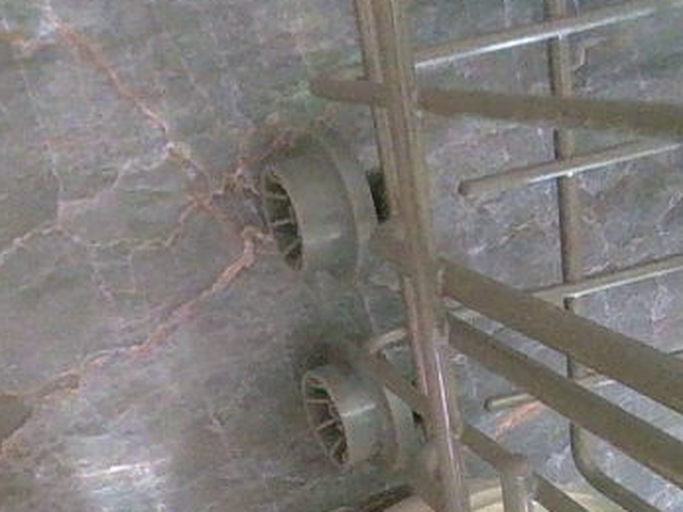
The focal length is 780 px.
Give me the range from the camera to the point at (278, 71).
188 mm.
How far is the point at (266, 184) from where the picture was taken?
181 mm.
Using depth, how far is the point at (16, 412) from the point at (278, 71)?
103 mm.
